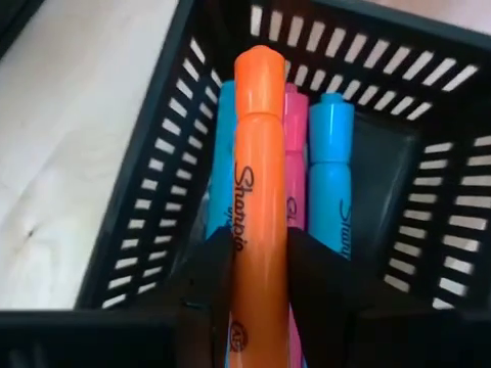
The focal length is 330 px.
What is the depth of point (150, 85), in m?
0.103
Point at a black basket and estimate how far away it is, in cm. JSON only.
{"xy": [447, 87], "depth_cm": 11.4}
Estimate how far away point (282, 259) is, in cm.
9.3
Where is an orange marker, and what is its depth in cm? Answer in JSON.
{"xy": [259, 308], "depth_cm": 8.8}
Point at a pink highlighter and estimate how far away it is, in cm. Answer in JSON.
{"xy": [295, 117], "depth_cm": 12.2}
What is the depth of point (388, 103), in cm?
13.4
